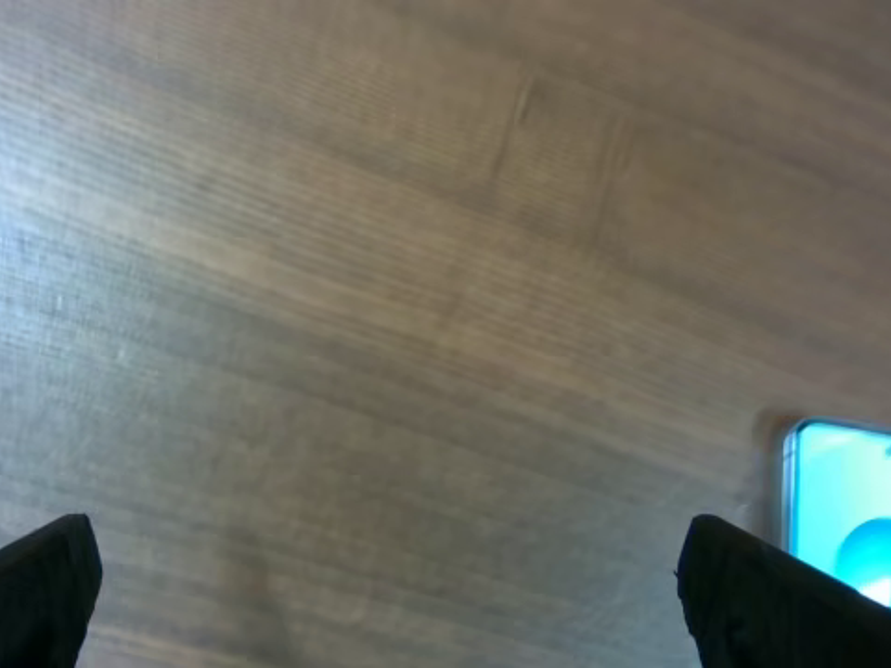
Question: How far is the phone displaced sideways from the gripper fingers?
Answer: right 147 millimetres

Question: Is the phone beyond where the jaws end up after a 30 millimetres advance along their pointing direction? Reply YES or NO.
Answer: YES

